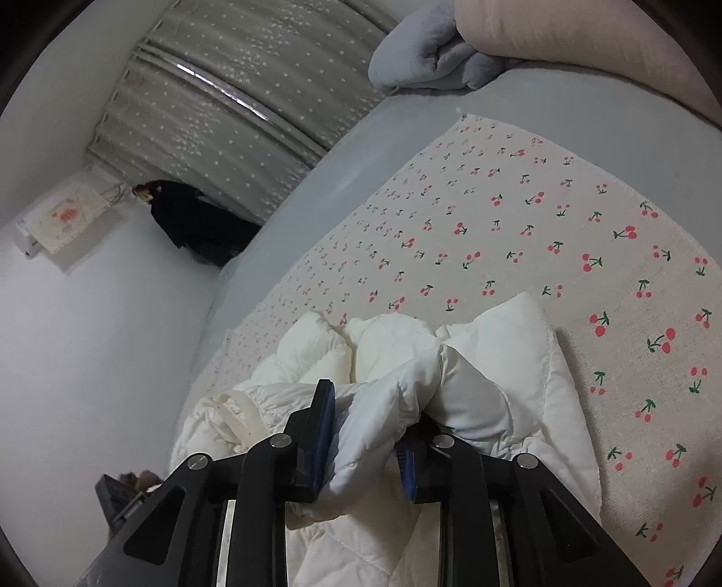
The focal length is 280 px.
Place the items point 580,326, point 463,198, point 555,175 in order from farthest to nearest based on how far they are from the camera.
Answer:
1. point 463,198
2. point 555,175
3. point 580,326

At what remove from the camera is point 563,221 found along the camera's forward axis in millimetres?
157

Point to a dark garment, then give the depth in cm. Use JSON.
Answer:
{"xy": [190, 221], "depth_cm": 195.3}

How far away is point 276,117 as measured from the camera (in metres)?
1.710

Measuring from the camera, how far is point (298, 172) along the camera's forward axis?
2.077 m

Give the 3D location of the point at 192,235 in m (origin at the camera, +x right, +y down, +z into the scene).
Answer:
(-1.472, -0.716, 2.003)

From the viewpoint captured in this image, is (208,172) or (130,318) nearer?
(130,318)

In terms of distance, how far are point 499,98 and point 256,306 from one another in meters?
0.688

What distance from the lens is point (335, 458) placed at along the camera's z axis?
79 mm

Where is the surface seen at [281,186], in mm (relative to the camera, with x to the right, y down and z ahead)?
(-697, -1135, 2133)

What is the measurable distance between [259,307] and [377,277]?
16.57 inches

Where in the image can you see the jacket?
(497,375)

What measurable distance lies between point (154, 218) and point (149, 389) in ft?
5.575

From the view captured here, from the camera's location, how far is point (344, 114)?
1790 mm

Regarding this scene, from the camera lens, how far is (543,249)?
0.534ft

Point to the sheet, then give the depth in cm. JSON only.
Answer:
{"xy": [564, 217], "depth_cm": 15.7}

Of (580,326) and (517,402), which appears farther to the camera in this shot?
(580,326)

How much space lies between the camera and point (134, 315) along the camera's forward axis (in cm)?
151.4

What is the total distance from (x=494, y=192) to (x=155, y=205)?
2.748 m

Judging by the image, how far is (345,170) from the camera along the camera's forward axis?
28.17 inches
